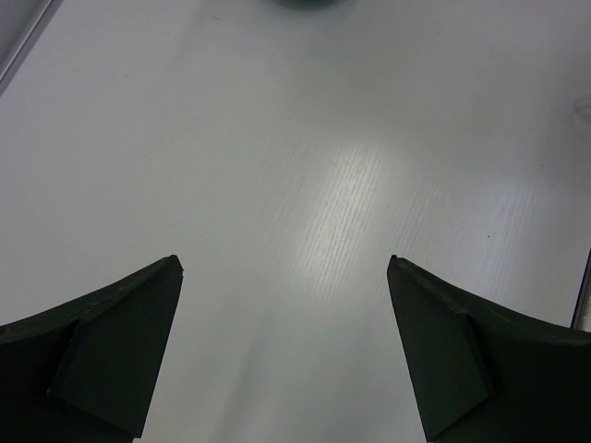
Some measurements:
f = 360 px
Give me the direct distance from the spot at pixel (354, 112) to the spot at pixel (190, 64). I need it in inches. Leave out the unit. 8.2
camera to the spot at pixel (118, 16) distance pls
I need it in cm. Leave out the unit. 46.6
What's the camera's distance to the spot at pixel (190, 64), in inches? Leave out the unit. 17.3
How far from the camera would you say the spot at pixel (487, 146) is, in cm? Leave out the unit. 38.6
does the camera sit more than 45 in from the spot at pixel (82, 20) No
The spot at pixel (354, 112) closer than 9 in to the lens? No
